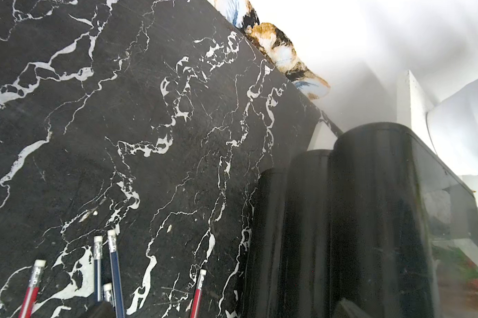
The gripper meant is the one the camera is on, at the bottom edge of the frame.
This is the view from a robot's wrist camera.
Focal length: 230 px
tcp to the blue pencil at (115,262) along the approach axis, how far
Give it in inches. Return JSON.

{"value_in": 3.9}

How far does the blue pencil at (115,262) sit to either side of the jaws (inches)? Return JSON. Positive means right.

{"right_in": -4.0}

